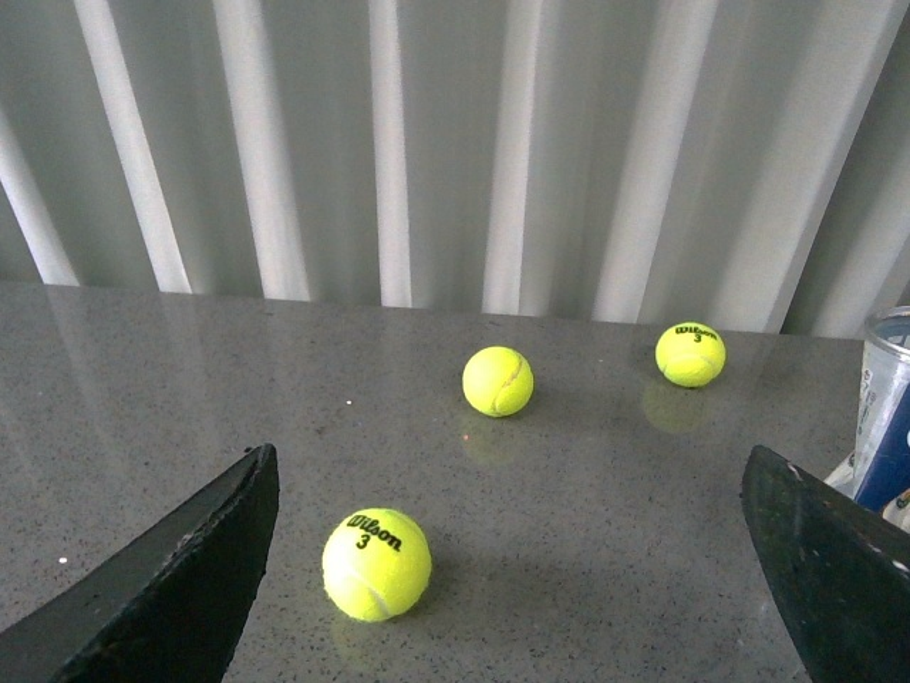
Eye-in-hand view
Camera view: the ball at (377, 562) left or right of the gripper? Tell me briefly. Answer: Should be left.
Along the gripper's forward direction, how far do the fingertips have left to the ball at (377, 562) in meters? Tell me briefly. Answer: 0.147 m from the fingertips.
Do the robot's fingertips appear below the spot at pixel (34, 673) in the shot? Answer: No.
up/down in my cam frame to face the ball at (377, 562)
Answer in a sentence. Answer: Move the hand down.
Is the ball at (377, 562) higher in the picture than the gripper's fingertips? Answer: No.
